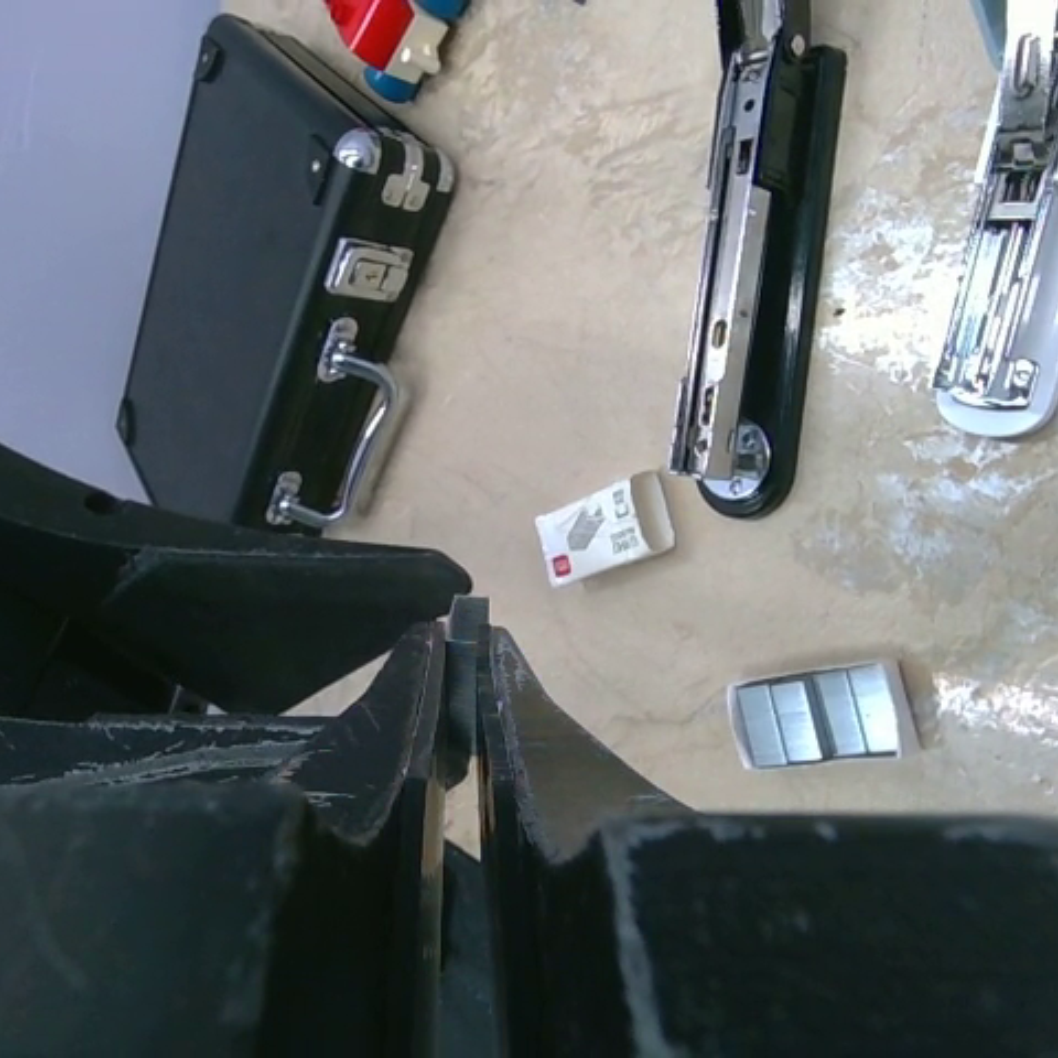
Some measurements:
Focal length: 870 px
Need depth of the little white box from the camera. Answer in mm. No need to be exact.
334

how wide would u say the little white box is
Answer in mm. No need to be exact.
29

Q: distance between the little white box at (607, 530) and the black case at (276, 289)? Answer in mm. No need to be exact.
220

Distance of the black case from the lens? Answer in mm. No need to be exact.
437

